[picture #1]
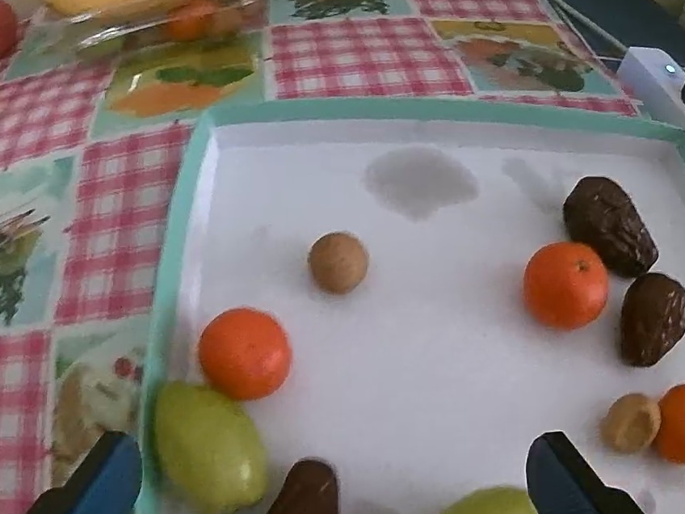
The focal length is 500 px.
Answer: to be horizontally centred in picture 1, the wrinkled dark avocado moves left.
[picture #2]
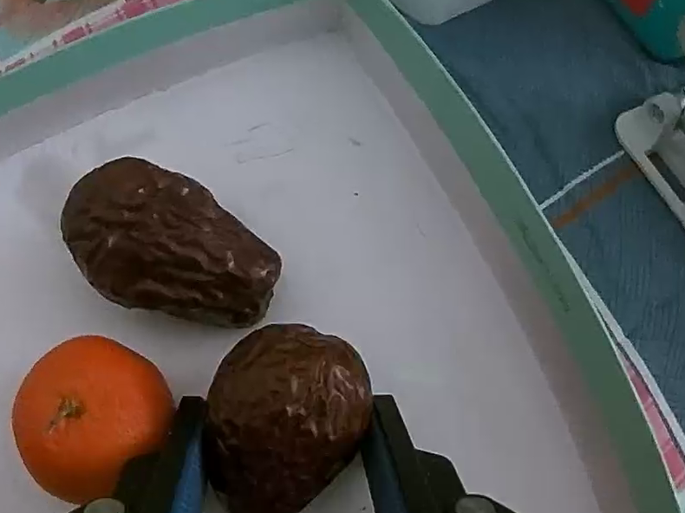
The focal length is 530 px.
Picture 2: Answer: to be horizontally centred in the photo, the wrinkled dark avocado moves right.
